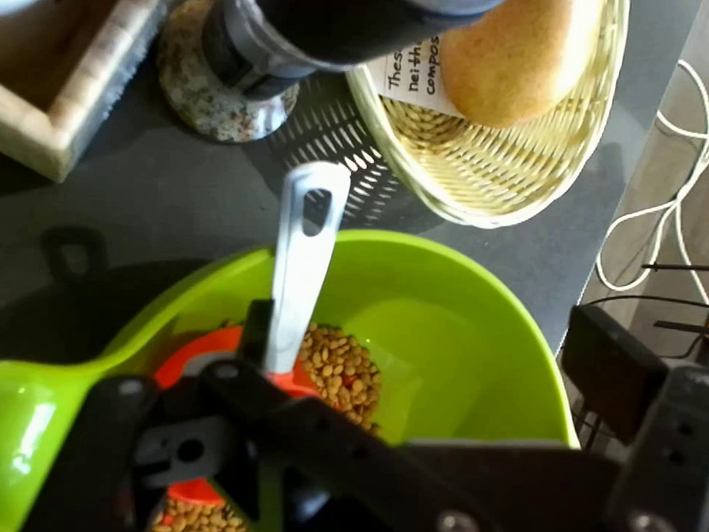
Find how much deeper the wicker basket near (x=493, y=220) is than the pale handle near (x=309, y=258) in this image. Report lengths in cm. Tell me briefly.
Around 9.0 centimetres, I think.
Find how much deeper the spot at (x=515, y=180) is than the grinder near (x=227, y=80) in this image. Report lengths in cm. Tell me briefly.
Around 7.7 centimetres, I think.
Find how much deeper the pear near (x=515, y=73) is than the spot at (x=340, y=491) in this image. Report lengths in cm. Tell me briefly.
Around 14.8 centimetres, I think.
